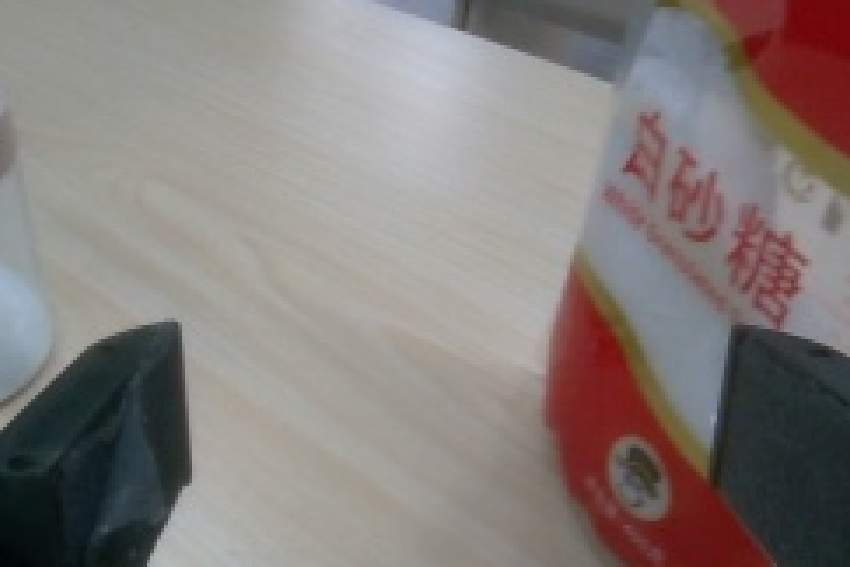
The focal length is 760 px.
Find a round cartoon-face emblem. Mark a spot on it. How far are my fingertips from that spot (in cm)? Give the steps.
Where the fingertips would meet: pixel (439, 359), depth ≈ 11.2 cm
Round cartoon-face emblem: pixel (634, 467), depth ≈ 20.0 cm
Forward = object depth - fingertip depth = 20.0 - 11.2 = 8.8 cm
Right of the fingertips ≈ 5.8 cm
Down from the fingertips ≈ 3.4 cm
Straight-line distance = √(forward² + right² + down²) = √(8.8² + 5.8² + 3.4²) = 11.1 cm
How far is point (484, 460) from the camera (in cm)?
25.1
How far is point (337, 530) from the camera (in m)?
0.224
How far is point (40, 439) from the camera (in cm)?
6.9
